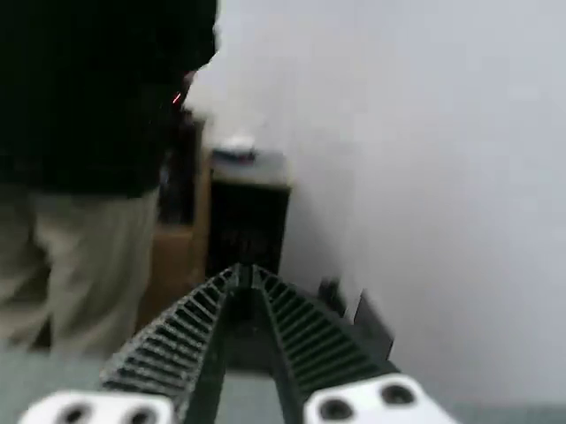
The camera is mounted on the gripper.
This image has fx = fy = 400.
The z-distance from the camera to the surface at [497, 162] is 621 mm.
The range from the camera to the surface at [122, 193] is 594 mm.
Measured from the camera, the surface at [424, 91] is 805 mm away.
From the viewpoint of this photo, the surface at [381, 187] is 955 mm away.
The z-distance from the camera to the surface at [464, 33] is 693 mm.
